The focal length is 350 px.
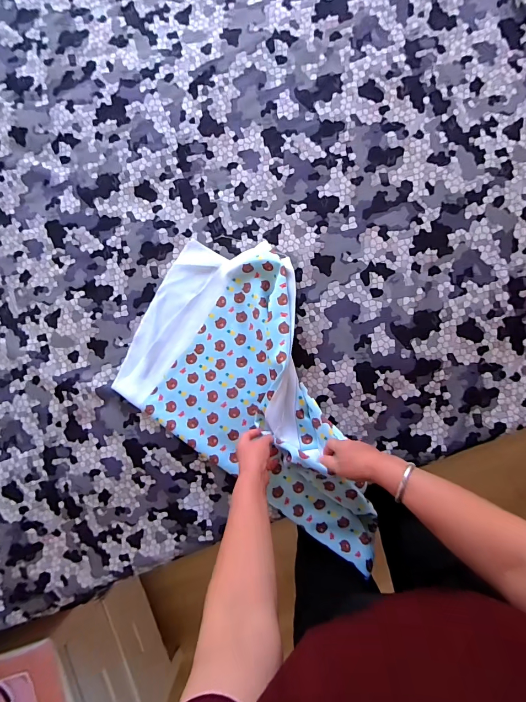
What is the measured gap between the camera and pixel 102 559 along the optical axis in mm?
712

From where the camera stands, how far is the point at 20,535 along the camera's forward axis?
71.7cm

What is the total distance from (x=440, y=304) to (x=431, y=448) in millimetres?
271

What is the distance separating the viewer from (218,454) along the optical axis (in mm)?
671

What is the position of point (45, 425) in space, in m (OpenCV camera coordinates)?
(-0.448, 0.154, 0.715)

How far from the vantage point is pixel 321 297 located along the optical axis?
2.177ft

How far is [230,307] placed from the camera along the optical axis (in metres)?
0.675

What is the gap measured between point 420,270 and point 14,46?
38.12 inches

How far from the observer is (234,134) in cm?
69.1

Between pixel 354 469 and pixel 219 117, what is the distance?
2.305ft

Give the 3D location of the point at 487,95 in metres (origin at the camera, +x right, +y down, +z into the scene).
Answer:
(0.415, -0.471, 0.640)

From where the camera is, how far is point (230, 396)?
669 millimetres

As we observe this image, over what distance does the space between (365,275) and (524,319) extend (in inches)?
11.60

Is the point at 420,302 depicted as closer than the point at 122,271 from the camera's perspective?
Yes

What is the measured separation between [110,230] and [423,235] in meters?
0.616

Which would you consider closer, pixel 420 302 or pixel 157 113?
pixel 420 302

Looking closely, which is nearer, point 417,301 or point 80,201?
point 417,301

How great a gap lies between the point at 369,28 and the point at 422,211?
374 mm

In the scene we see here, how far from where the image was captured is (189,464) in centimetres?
69.5

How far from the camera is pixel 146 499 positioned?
704 mm

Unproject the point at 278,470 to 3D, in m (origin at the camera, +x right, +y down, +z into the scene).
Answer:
(0.030, 0.231, 0.670)
